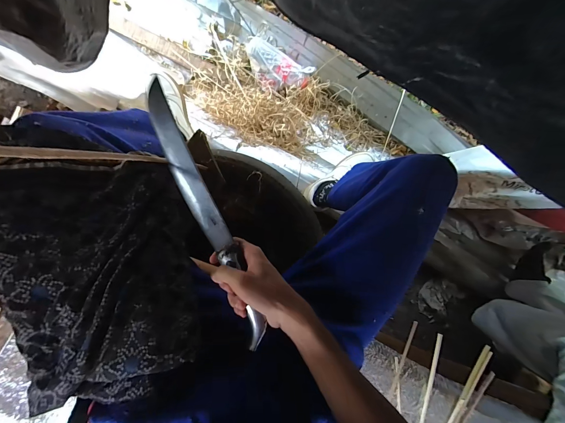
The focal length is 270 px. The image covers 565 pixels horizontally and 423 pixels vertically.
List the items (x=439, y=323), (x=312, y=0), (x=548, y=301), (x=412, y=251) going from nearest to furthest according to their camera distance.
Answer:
(x=412, y=251)
(x=312, y=0)
(x=548, y=301)
(x=439, y=323)

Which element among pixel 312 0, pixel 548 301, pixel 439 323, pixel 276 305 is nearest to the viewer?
pixel 276 305

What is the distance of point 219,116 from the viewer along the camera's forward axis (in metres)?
0.914

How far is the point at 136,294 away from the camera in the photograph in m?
0.322

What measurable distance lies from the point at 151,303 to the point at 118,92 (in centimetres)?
76.5

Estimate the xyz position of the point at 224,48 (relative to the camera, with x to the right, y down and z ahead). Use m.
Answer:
(-0.200, -0.565, 0.932)

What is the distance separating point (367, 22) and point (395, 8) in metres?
0.051

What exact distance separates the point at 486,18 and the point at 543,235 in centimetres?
105.7

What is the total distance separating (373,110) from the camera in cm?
98.0

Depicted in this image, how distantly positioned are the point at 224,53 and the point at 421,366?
104.3cm

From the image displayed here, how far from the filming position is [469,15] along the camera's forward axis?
1.214 ft

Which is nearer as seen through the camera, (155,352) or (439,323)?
(155,352)

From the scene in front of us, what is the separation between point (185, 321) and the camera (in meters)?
0.334

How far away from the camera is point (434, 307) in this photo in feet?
3.336

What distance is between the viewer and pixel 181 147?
15.03 inches

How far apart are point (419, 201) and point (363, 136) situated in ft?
2.249

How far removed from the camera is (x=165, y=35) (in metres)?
0.934

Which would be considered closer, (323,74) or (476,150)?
(476,150)

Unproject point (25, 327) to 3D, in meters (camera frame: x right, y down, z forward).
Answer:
(-0.299, 0.135, 0.313)

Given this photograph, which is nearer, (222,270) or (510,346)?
(222,270)

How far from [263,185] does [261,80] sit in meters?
0.484

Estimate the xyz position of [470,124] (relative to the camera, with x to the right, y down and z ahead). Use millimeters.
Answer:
(385, -179, 552)

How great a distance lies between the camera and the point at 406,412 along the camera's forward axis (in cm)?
50.7
